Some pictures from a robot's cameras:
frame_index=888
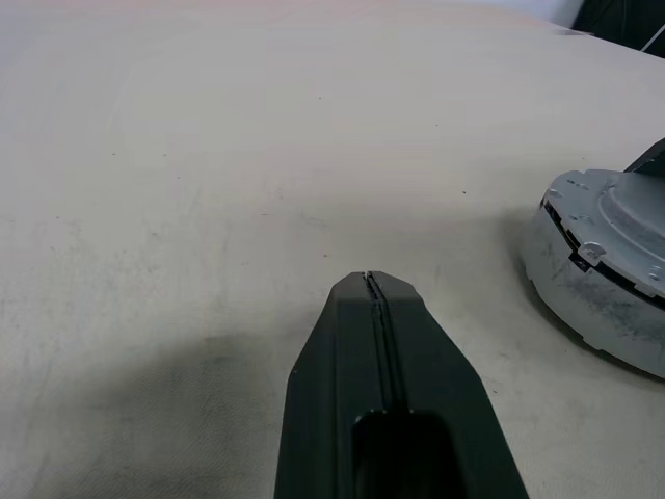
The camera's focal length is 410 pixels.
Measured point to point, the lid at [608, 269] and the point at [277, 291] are 110 millimeters apart.
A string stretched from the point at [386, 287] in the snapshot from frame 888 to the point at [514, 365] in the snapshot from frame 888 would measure 82 millimeters.
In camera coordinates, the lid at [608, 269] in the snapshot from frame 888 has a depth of 131 millimeters.
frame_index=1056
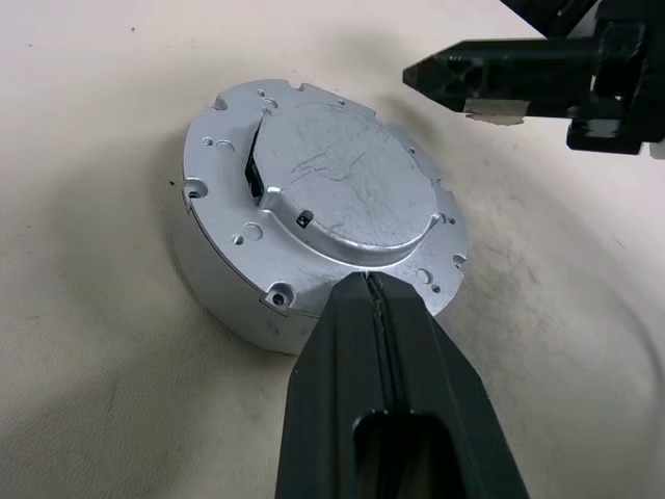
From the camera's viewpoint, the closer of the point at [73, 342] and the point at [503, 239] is the point at [73, 342].
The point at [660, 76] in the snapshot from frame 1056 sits 134 millimeters from the camera.
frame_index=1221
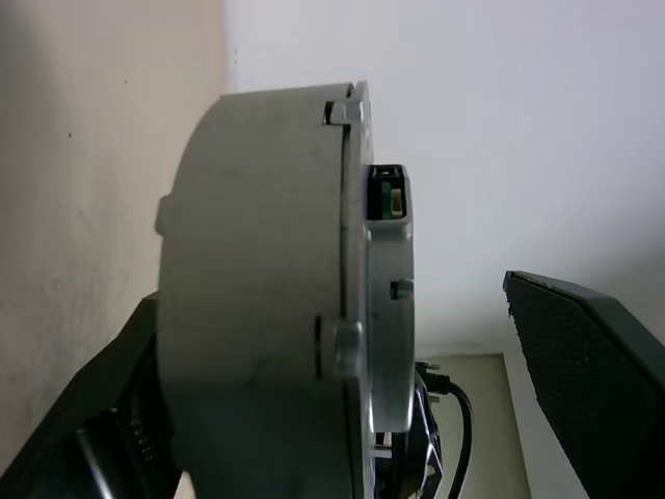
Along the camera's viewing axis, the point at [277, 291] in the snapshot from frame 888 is 146 millimeters out.
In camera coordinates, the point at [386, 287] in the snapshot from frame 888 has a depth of 80 millimeters.
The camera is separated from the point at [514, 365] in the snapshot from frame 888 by 137 millimeters.
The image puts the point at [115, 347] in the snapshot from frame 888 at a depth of 120 millimeters.
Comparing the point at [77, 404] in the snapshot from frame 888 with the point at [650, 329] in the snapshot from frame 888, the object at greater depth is the point at [650, 329] in the snapshot from frame 888.
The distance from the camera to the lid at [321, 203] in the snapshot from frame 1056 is 109 millimeters.
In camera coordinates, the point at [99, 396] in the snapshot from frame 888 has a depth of 109 millimeters.
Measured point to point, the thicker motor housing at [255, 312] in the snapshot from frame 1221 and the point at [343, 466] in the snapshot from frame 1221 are 28 millimeters apart.
